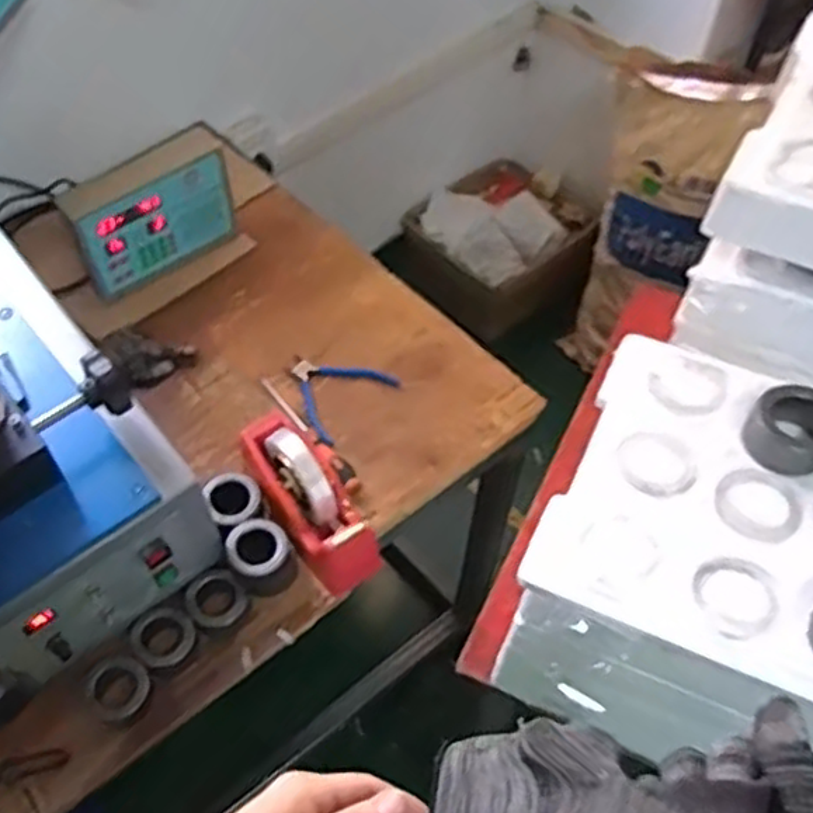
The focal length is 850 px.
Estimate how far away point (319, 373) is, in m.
1.084
